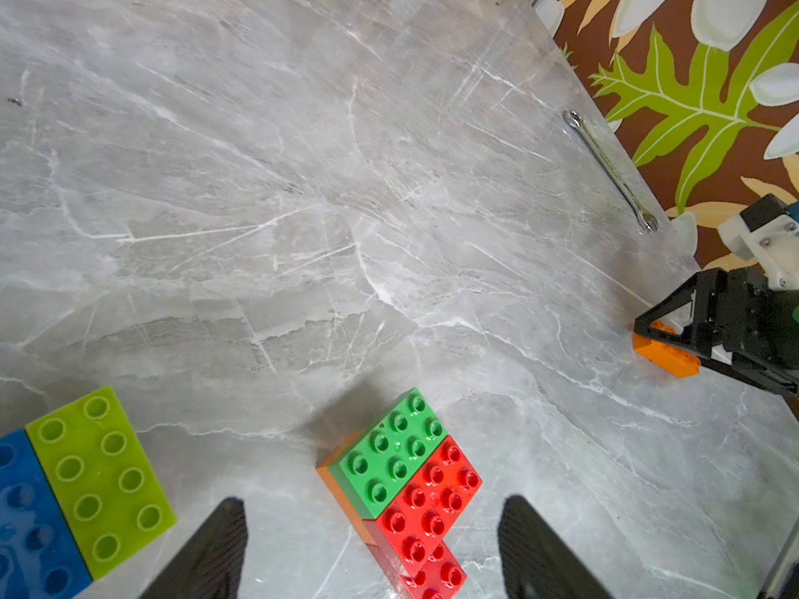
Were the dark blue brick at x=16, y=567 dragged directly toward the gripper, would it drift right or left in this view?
right
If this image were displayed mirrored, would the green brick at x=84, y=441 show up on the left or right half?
right
